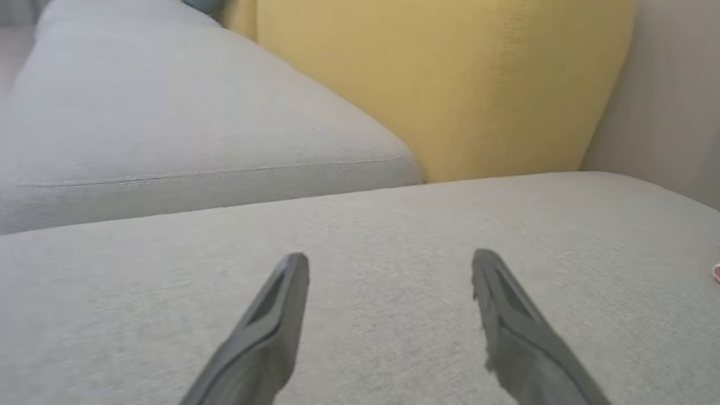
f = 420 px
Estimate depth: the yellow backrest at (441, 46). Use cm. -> 66.0
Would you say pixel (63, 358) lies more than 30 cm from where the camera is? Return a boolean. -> False
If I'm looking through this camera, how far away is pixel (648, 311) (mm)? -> 276
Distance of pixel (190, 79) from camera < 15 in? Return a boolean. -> False
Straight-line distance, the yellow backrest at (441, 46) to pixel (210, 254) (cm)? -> 51.8
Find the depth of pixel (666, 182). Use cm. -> 67.0
